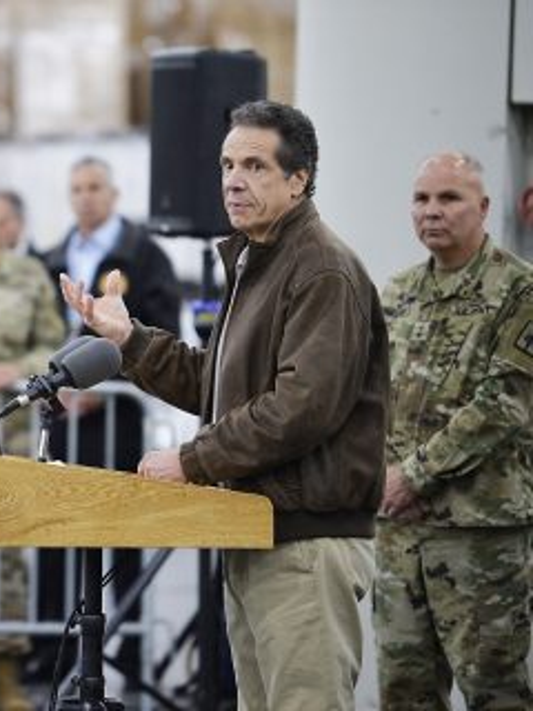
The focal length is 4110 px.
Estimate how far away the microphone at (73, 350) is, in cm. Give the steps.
Edge pixels: (49, 359), (99, 340)
Real size across the view ≈ 13.4 cm
Size in pixels = √((99 - 49)² + (359 - 340)²) = 53 px
Depth = focal length · real size / size in pixels = 4110 · 13.4 / 53 = 1039.1 cm
